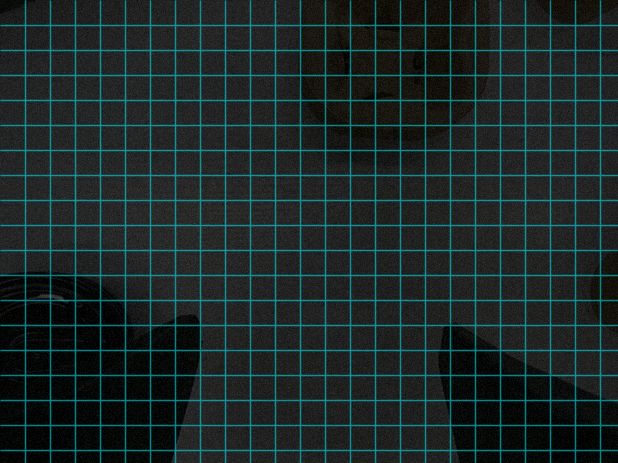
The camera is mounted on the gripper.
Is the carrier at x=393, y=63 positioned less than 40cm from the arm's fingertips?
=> Yes.
